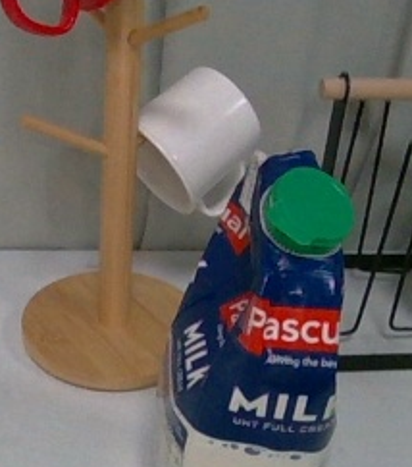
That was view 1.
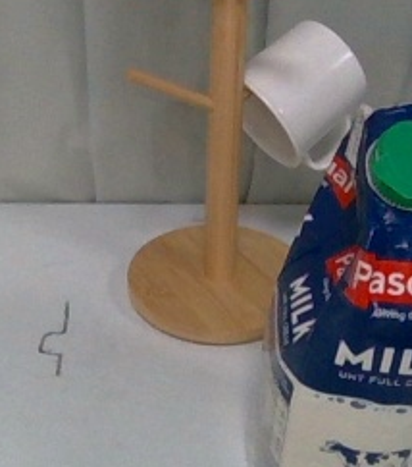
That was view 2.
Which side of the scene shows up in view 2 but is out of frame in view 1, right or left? Left
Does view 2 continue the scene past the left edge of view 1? Yes
